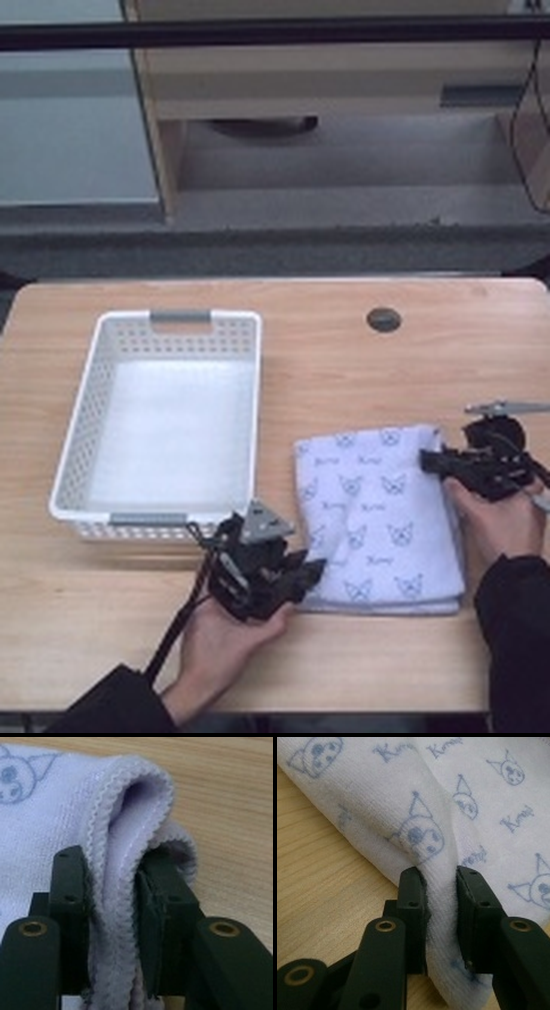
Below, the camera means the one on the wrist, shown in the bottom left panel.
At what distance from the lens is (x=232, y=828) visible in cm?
12.9

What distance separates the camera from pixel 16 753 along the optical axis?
0.326 feet

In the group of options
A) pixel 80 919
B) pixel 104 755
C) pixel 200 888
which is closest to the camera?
pixel 80 919

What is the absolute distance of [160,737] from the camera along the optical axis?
15.0cm

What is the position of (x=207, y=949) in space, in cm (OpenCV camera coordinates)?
(1.3, 1.4, 6.8)

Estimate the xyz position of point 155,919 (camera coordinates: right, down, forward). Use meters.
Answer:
(0.004, 0.010, 0.077)

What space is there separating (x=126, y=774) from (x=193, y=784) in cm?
5.7

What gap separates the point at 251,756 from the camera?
14.0cm

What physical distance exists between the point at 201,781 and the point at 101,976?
0.087 metres

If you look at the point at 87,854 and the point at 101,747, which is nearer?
the point at 87,854

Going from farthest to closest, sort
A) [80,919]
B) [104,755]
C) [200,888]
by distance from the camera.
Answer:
[104,755] → [200,888] → [80,919]

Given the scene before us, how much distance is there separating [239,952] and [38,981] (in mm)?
37

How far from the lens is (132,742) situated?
0.497 feet

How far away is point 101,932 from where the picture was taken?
0.090 meters

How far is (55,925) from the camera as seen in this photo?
0.069 m

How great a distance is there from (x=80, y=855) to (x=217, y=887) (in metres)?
0.053

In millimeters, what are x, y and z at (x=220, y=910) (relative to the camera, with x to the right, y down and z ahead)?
(27, 12, 118)

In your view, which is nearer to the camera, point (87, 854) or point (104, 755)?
point (87, 854)

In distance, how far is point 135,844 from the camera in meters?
0.090

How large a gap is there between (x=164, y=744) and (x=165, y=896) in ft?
0.310

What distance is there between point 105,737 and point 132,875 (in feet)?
0.302

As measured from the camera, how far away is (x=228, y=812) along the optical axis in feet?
0.432
